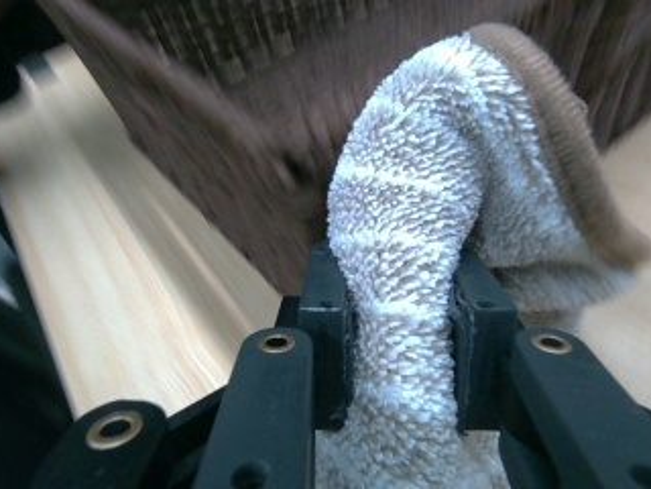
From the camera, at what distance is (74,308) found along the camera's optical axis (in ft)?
0.80

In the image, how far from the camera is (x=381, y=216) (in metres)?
0.08

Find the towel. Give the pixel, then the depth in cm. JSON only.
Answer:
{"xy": [430, 204], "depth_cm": 8.0}

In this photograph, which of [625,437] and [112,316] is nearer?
[625,437]

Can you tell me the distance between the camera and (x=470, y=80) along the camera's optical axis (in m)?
0.07

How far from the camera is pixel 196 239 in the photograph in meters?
0.26

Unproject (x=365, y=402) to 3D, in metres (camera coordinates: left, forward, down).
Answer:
(-0.007, 0.077, 0.027)

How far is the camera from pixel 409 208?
80 mm

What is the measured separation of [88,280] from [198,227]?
0.07m

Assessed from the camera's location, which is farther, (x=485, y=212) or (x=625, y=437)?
(x=485, y=212)

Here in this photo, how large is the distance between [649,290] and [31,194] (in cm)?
37.7

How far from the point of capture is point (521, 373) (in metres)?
0.06

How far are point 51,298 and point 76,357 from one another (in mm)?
48

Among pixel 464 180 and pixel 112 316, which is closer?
pixel 464 180

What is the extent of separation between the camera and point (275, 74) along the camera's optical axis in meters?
0.34

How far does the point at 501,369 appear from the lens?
7.1cm

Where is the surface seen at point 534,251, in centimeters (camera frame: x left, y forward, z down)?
(-4.3, 8.8, 0.1)

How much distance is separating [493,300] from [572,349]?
14 millimetres
